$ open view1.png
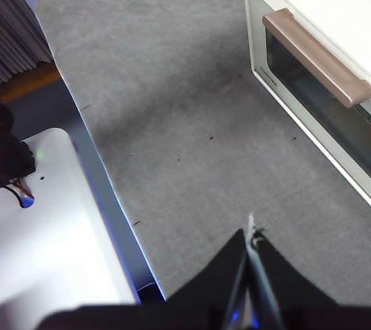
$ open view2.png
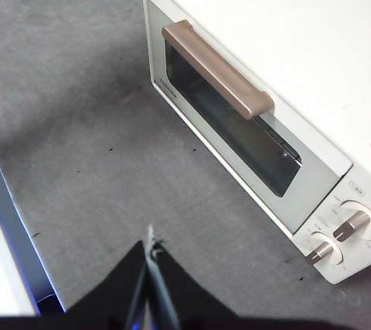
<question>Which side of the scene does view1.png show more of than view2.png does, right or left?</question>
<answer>left</answer>
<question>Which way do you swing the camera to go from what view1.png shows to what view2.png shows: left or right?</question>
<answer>right</answer>
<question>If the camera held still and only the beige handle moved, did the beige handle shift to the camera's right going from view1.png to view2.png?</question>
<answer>no</answer>
